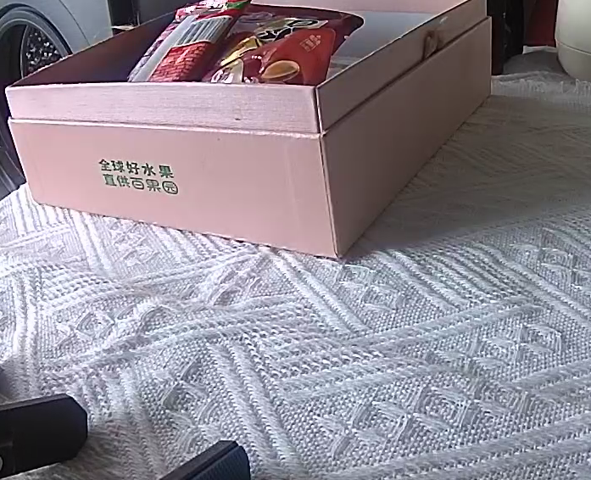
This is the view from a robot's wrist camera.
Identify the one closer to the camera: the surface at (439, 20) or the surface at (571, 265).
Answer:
surface at (571, 265)
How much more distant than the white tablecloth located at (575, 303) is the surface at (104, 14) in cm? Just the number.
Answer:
64.3
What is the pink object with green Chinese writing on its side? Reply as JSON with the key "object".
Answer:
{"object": "box"}
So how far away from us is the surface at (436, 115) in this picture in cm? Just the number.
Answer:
29.6
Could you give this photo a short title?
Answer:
Snacks in an Open Box
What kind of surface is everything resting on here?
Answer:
A textured white woven cloth
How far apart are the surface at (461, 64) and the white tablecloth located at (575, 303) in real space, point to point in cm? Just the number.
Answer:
16.6
